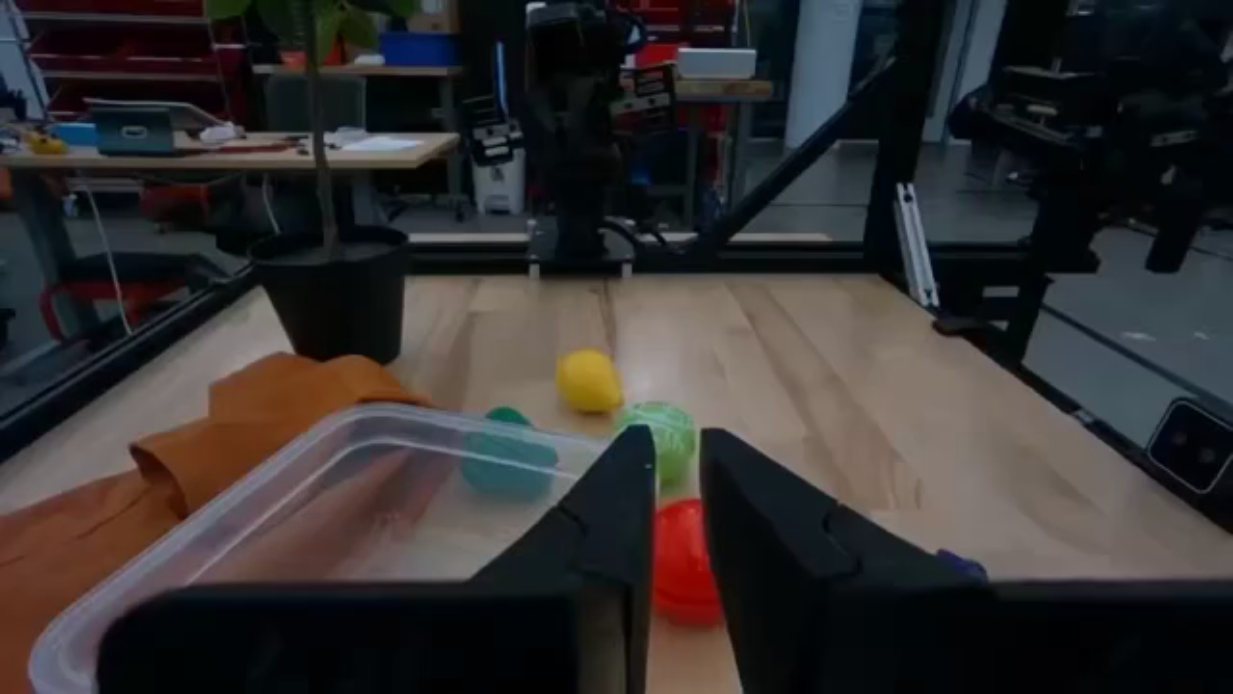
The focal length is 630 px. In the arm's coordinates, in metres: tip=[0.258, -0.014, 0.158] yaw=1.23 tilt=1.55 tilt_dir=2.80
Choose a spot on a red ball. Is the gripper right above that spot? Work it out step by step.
Red ball: pixel (682, 594)
Going straight down, the gripper lands: below the image
Offset right in the image ≈ 0.021 m
Offset up in the image ≈ 0.117 m
Image right, in the arm's axes = (cos(yaw), sin(yaw)) = (cos(1.23), sin(1.23)) = (0.334, 0.942)
Image up, in the arm's axes = (-sin(yaw), cos(yaw)) = (-0.942, 0.334)
Move = offset right × image right + offset up × image up = 0.021 × (0.334, 0.942) + 0.117 × (-0.942, 0.334) = (-0.103, 0.059) m
Target = tip + move = (0.258, -0.014) + (-0.103, 0.059) = (0.155, 0.045) m
Distance to move = √((-0.103)² + 0.059²) = 0.119 m
Lined up (within 0.02 m)? 0.119 ≥ 0.02, so no
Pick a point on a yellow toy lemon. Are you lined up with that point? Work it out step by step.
Yellow toy lemon: pixel (588, 378)
Going straight down, the gripper lands: below the image
Offset right in the image ≈ -0.029 m
Offset up in the image ≈ 0.303 m
Image right, in the arm's axes = (cos(yaw), sin(yaw)) = (cos(1.23), sin(1.23)) = (0.334, 0.942)
Image up, in the arm's axes = (-sin(yaw), cos(yaw)) = (-0.942, 0.334)
Move = offset right × image right + offset up × image up = -0.029 × (0.334, 0.942) + 0.303 × (-0.942, 0.334) = (-0.295, 0.074) m
Target = tip + move = (0.258, -0.014) + (-0.295, 0.074) = (-0.037, 0.060) m
Distance to move = √((-0.295)² + 0.074²) = 0.304 m
Lined up (within 0.02 m)? 0.304 ≥ 0.02, so no
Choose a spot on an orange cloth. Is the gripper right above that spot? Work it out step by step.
Orange cloth: pixel (70, 538)
Going straight down, the gripper lands: below the image
Offset right in the image ≈ -0.281 m
Offset up in the image ≈ 0.159 m
Image right, in the arm's axes = (cos(yaw), sin(yaw)) = (cos(1.23), sin(1.23)) = (0.334, 0.942)
Image up, in the arm's axes = (-sin(yaw), cos(yaw)) = (-0.942, 0.334)
Move = offset right × image right + offset up × image up = -0.281 × (0.334, 0.942) + 0.159 × (-0.942, 0.334) = (-0.244, -0.212) m
Target = tip + move = (0.258, -0.014) + (-0.244, -0.212) = (0.014, -0.226) m
Distance to move = √((-0.244)² + (-0.212)²) = 0.323 m
Lined up (within 0.02 m)? 0.323 ≥ 0.02, so no
